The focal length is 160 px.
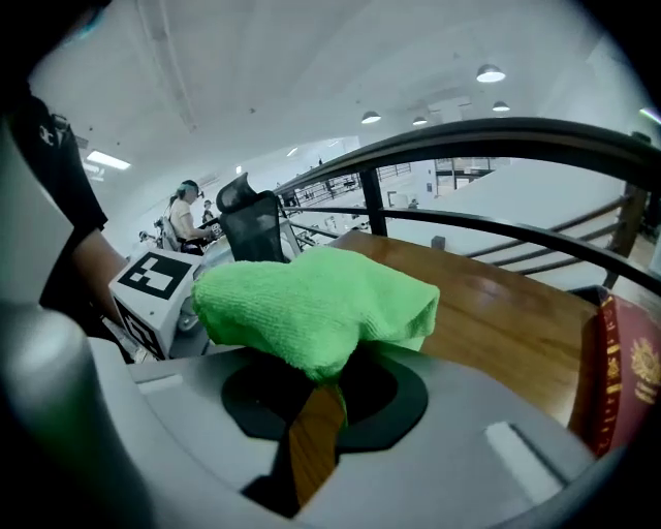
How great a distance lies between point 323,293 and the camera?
0.074 metres

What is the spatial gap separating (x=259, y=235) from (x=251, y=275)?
910 mm

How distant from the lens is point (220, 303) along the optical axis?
0.206ft

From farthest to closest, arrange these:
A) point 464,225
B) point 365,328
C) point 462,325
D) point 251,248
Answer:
point 251,248, point 464,225, point 462,325, point 365,328

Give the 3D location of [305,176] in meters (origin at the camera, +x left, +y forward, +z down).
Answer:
(0.148, 0.813, -0.462)

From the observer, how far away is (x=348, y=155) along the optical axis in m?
0.500

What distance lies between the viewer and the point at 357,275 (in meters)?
0.089

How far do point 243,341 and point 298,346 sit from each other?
0.031 meters

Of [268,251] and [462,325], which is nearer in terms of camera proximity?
[462,325]

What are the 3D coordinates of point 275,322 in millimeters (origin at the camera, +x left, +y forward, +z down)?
(25, 63, 28)

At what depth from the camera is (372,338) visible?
7.4 cm

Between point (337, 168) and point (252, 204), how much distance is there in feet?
1.803

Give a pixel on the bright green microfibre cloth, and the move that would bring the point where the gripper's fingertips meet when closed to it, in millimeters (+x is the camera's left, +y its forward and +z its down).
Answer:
[310,300], offset (3, -36, -34)

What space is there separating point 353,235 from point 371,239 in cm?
8.8

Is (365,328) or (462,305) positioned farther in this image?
(462,305)

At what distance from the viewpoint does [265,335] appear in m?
0.063

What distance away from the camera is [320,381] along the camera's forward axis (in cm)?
6.5

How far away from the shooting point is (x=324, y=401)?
0.158 metres
